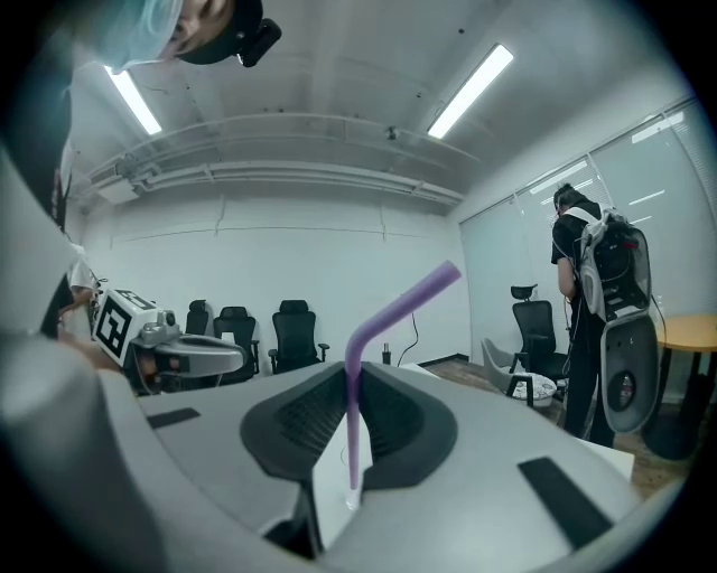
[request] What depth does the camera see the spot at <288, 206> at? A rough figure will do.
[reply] about 8 feet
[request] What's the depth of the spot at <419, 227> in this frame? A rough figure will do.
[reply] about 9 feet
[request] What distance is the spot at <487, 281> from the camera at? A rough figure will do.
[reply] about 7 feet
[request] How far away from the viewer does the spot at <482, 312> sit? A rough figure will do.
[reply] about 8 feet
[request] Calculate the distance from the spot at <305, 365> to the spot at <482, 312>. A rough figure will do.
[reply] about 9 feet
